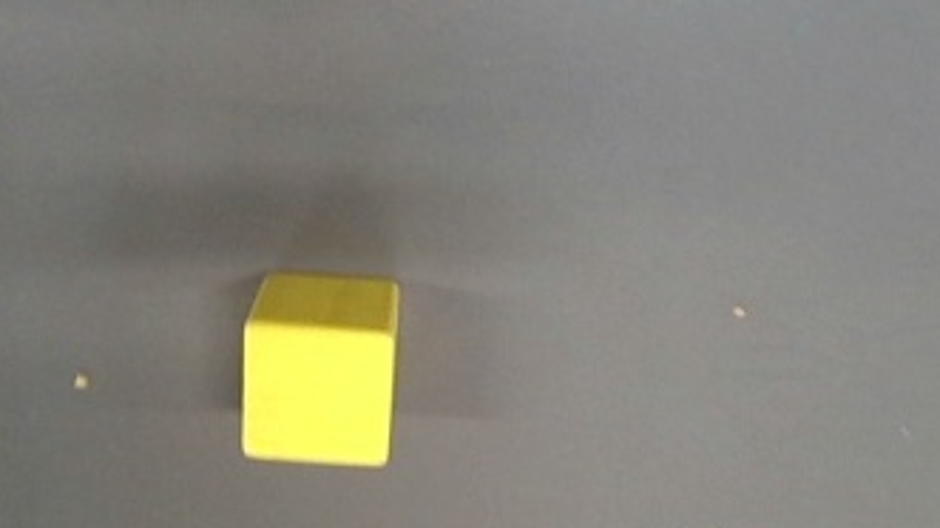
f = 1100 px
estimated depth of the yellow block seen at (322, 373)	36 cm
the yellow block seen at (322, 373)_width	5 cm
